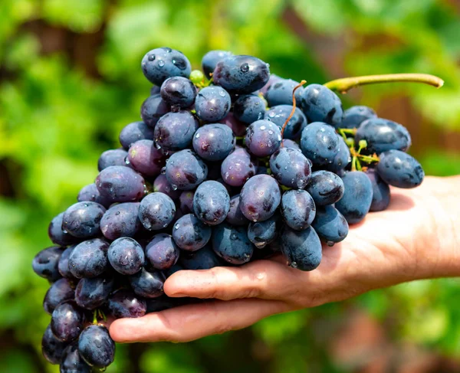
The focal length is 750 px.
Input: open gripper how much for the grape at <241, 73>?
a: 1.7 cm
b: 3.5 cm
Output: a
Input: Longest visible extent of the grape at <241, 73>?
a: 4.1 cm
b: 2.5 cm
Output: b
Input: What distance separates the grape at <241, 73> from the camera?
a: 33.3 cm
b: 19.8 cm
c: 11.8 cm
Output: a
